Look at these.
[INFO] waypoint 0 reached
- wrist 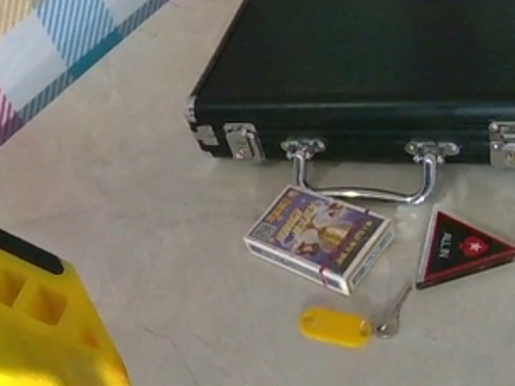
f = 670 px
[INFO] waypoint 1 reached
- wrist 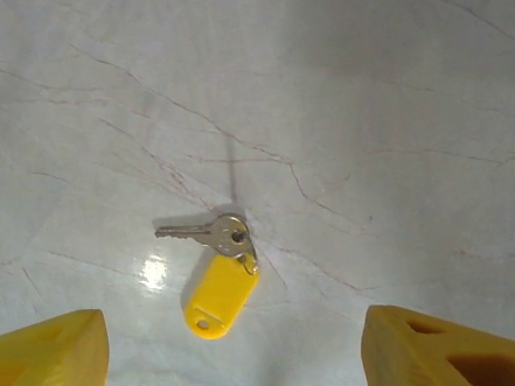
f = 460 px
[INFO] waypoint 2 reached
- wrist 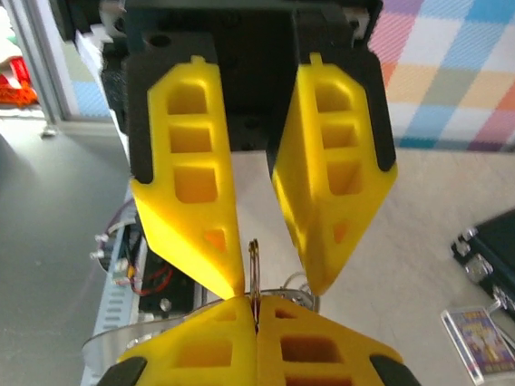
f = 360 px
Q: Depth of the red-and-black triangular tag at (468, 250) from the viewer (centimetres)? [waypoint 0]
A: Around 45.2 centimeters.
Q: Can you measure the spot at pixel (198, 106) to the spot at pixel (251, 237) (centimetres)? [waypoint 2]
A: Roughly 45.9 centimeters in a straight line.
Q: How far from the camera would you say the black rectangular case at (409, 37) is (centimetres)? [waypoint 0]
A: 52.4 centimeters from the camera.
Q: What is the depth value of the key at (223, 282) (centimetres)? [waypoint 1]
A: Roughly 20.6 centimeters.
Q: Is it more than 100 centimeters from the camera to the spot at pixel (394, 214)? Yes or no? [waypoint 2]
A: No.
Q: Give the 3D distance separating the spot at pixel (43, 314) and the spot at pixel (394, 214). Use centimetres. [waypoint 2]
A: About 54.8 centimeters, straight-line.
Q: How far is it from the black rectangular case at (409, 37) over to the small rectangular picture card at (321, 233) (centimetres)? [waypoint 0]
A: About 16.5 centimeters, straight-line.
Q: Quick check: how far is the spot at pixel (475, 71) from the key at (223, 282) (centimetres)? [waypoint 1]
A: They're about 13.3 centimeters apart.
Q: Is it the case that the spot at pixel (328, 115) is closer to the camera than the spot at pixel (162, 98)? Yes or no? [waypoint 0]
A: Yes.
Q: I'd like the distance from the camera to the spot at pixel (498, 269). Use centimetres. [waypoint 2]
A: Roughly 50.0 centimeters.
